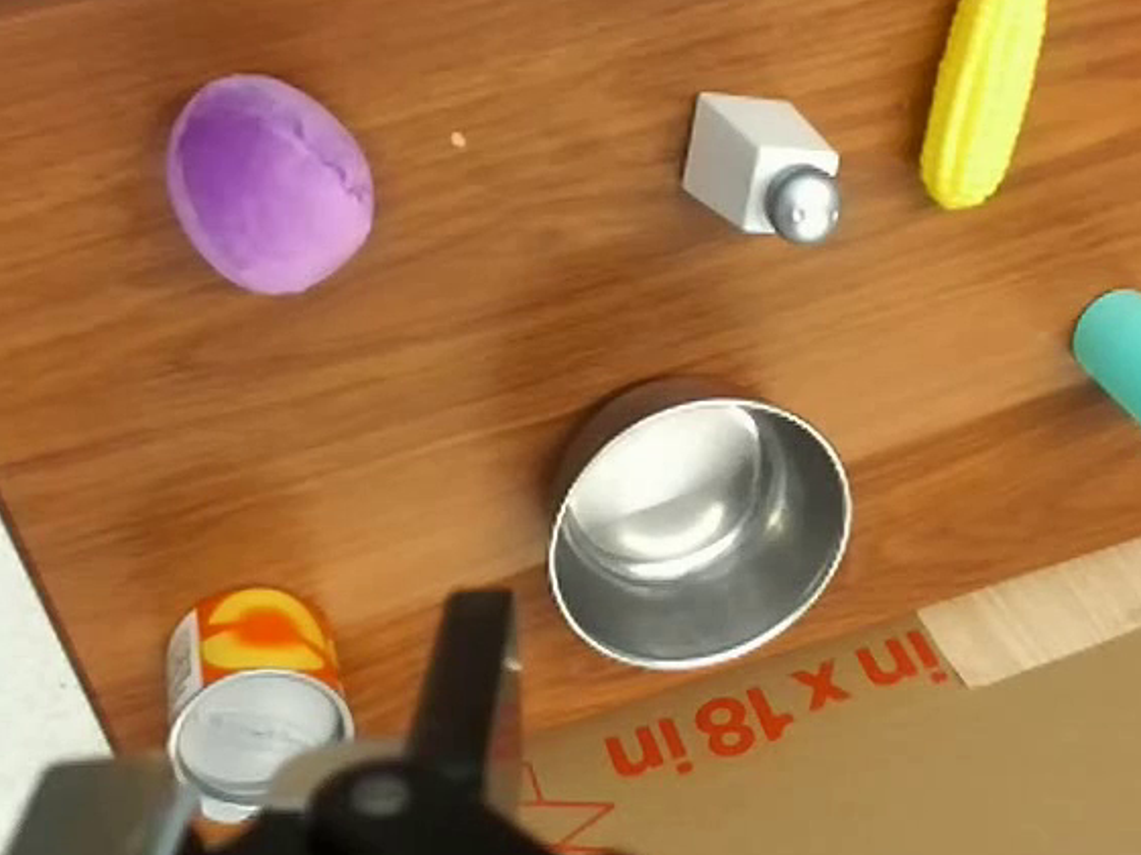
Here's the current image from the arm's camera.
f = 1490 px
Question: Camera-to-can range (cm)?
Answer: About 53.8 cm

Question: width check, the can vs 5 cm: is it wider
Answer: Yes

